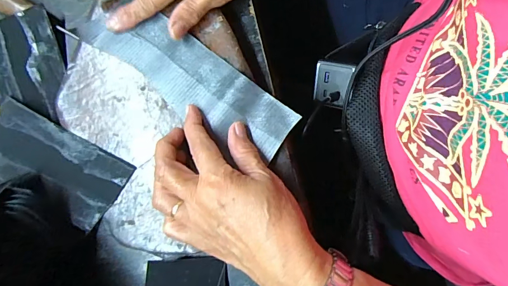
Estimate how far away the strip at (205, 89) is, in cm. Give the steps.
Edge pixels: (94, 10), (280, 149)
Actual size ~ 21.3 cm
Size in the image = sqrt((280 - 94)**2 + (149 - 10)**2) = 232 px
Focal length ~ 340 px
Depth = focal length * actual size / size in the image = 340 * 21.3 / 232 = 31.2 cm
